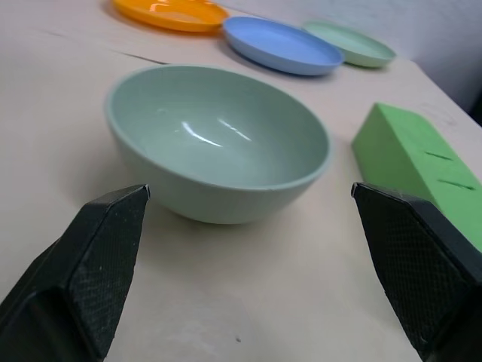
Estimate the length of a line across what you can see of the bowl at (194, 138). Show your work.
Actual size ≈ 11.5 cm
Endpoints: (105, 109), (316, 180)
Apparent size = √((316 − 105)² + (180 − 109)²) = 223 px
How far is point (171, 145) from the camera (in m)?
0.221
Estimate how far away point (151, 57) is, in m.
0.347
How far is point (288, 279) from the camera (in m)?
0.170
